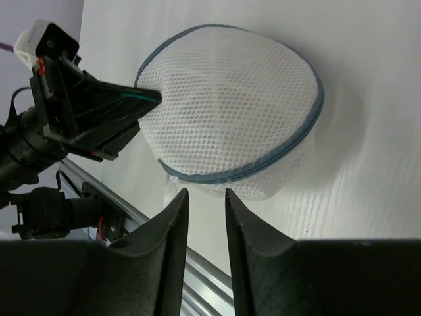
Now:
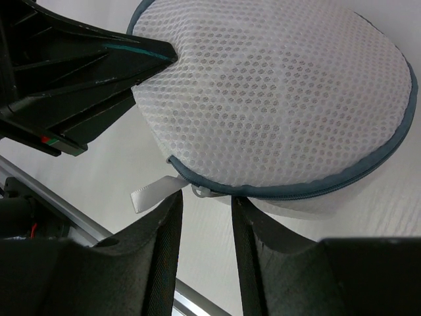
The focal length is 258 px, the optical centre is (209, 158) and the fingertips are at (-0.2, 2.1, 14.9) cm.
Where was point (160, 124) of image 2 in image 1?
[152, 140]
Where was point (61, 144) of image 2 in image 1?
[102, 155]
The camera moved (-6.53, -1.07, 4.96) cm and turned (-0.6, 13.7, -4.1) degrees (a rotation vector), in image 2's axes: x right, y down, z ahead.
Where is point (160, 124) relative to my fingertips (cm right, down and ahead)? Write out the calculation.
Same point in image 1: (152, 140)
Lens distortion: small
Without the rotation = (152, 140) rotated by (0.6, -13.7, 4.1) degrees = (84, 129)
Disparity in x = 84 − 160 = -76 px
Pixels from centre = 84 − 209 = -125 px
Depth = (focal length × move right − pixels from centre × move ahead) ÷ disparity = (258 × (-6.53) − (-125) × 4.96) ÷ (-76) = (-1684.74 − (-620)) ÷ (-76) = -1064.74 ÷ (-76) = 14.0 cm
Right of the camera = (x − centre x) × depth ÷ focal length = (160 − 209) × 14.0 ÷ 258 = -2.7 cm
Down from the camera = (y − centre y) × depth ÷ focal length = (124 − 158) × 14.0 ÷ 258 = -1.8 cm
From the fingertips = (right, down, depth) − fingertips = (-2.7, -1.8, 14.0) − (-0.2, 2.1, 14.9) = (-2.5, -3.9, -0.9) cm
Between the fingers? no
